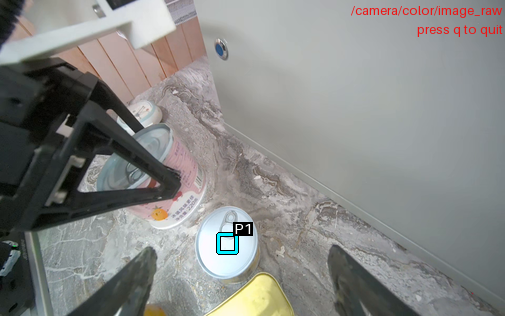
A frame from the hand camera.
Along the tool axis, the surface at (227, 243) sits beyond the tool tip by 7.9 centimeters.
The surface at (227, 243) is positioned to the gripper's left.
